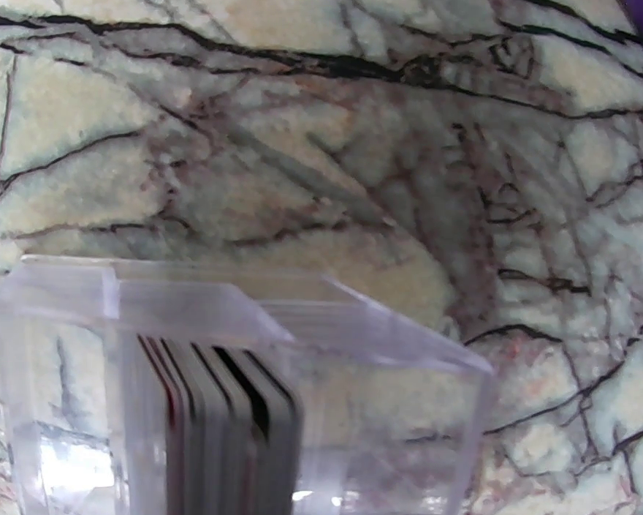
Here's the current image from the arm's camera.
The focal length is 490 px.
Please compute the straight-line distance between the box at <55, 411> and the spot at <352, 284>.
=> The distance is about 10.2 centimetres.
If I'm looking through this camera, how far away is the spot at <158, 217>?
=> Somewhere near 13.1 centimetres.
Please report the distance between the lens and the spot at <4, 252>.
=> Depth: 12.8 centimetres.
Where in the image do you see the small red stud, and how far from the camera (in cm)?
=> I can't find the small red stud in this picture.
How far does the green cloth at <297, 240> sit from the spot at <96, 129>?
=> There isn't a green cloth in this view.
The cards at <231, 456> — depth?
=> The cards at <231, 456> sits about 6.8 centimetres away.
